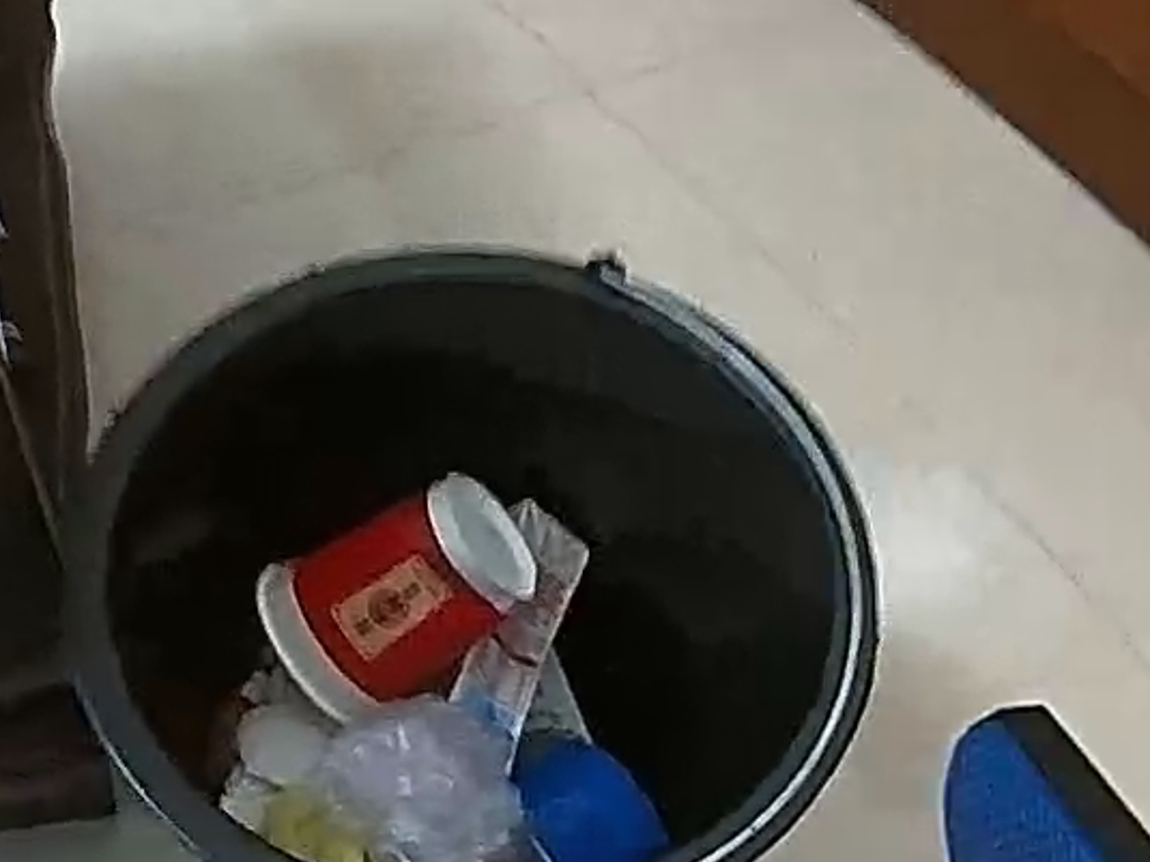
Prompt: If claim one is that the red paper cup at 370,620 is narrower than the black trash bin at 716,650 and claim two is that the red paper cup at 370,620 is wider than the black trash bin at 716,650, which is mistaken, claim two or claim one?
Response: Claim two

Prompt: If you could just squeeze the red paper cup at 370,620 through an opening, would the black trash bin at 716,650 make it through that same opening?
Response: No

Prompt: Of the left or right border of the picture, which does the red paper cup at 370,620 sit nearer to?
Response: Left

